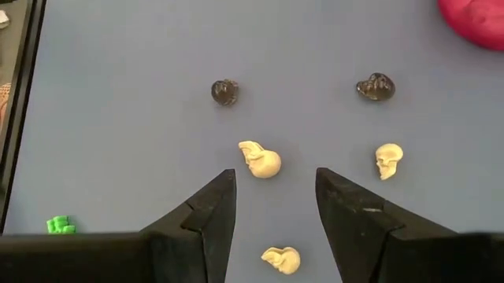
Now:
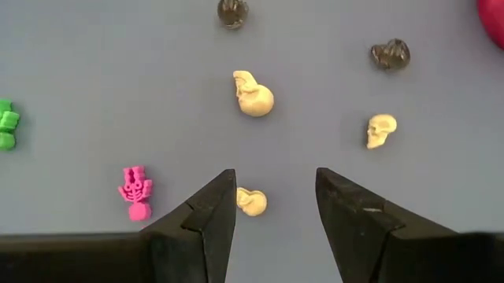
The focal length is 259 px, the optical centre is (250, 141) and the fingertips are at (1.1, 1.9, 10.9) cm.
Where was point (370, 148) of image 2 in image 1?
[384, 179]
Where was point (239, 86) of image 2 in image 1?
[246, 155]
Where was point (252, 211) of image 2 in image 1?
[287, 270]
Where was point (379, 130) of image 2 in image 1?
[387, 161]
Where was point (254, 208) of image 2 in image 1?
[288, 266]
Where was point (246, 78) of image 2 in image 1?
[250, 147]
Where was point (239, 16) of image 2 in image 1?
[232, 93]
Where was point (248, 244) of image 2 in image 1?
out of view
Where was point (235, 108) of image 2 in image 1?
[247, 175]
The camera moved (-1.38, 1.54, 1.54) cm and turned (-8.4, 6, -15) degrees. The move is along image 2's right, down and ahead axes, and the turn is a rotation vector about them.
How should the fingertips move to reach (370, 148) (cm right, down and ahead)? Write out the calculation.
In image 1: (384, 179)
Lens distortion: small
Corrected for the turn = (384, 179) rotated by (8.4, -6, 15) degrees = (341, 168)
Disparity in x = 341 - 370 = -29 px
Pixels from centre = 341 - 250 = 91 px
Depth = (focal length * move right - pixels from centre * move ahead) / disparity = (259 * (-1.38) - 91 * 1.54) / (-29) = (-357.42 - 140.14) / (-29) = -497.56 / (-29) = 17.2 cm
Right of the camera = (x - centre x) * depth / focal length = (370 - 250) * 17.2 / 259 = 8.0 cm
Down from the camera = (y - centre y) * depth / focal length = (148 - 141) * 17.2 / 259 = 0.5 cm
Offset = (right, down, depth) - fingertips = (8.0, 0.5, 17.2) - (1.1, 1.9, 10.9) = (6.9, -1.4, 6.3) cm
Between the fingers? no
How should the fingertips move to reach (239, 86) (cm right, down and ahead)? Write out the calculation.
In image 1: (246, 155)
Lens distortion: small
Corrected for the turn = (246, 155) rotated by (8.4, -6, 15) degrees = (220, 112)
Disparity in y = 112 - 86 = 26 px
Pixels from centre = 112 - 141 = -29 px
Depth = (focal length * move down - pixels from centre * move ahead) / disparity = (259 * 1.54 - (-29) * 1.54) / 26 = (398.86 - (-44.66)) / 26 = 443.52 / 26 = 17.1 cm
Right of the camera = (x - centre x) * depth / focal length = (239 - 250) * 17.1 / 259 = -0.7 cm
Down from the camera = (y - centre y) * depth / focal length = (86 - 141) * 17.1 / 259 = -3.6 cm
Offset = (right, down, depth) - fingertips = (-0.7, -3.6, 17.1) - (1.1, 1.9, 10.9) = (-1.8, -5.5, 6.2) cm
Between the fingers? no
